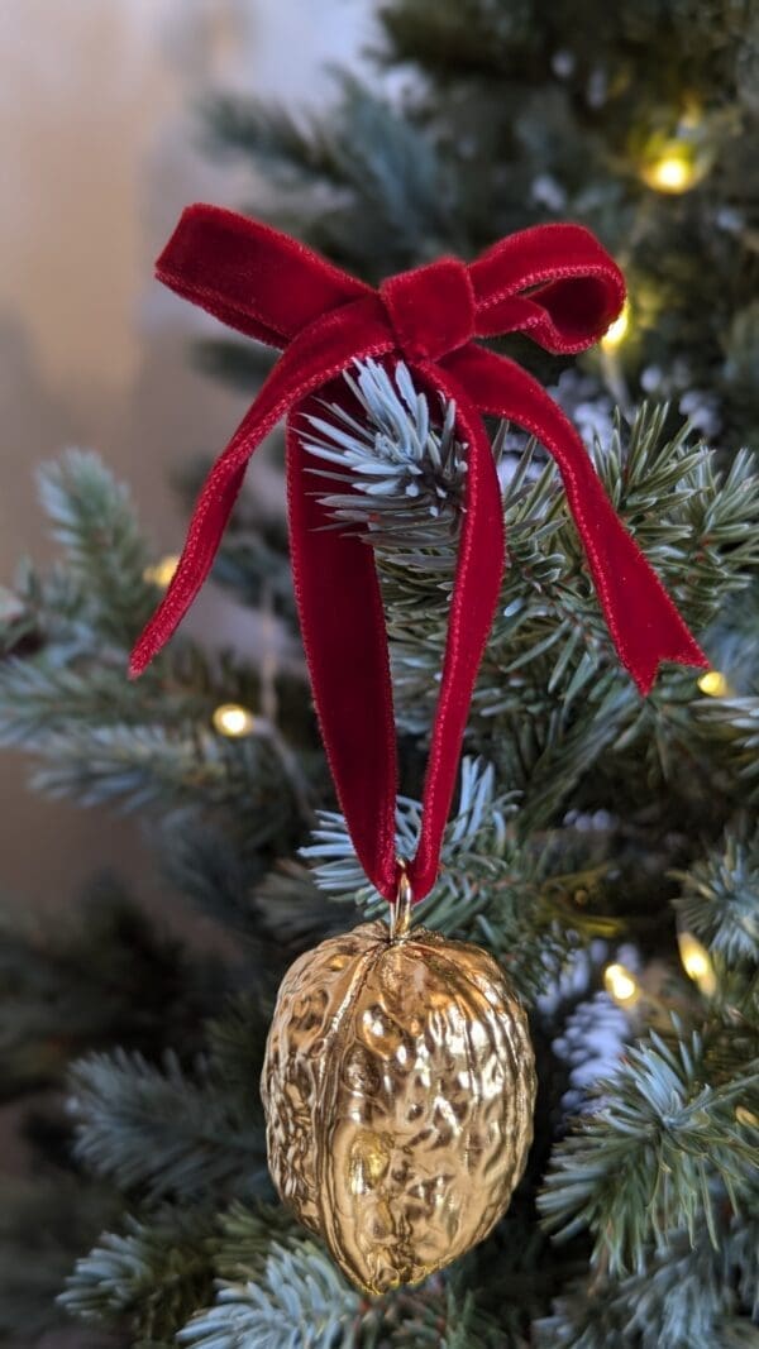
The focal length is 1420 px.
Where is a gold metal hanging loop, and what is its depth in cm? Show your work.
Location: (401, 907)
Edge pixels: (399, 941), (404, 861)
Size in pixels = √((404 − 399)² + (941 − 861)²) = 80 px
Real size ≈ 1.0 cm
Depth = focal length × real size / size in pixels = 1420 × 1.0 / 80 = 17.8 cm
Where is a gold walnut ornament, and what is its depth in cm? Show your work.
Location: (396, 1098)
Edge pixels: (396, 1283), (404, 879)
Size in pixels = √((404 − 396)² + (1283 − 879)²) = 404 px
Real size ≈ 4.8 cm
Depth = focal length × real size / size in pixels = 1420 × 4.8 / 404 = 16.9 cm
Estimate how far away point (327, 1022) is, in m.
0.170
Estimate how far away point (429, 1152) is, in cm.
16.5
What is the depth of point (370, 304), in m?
0.167
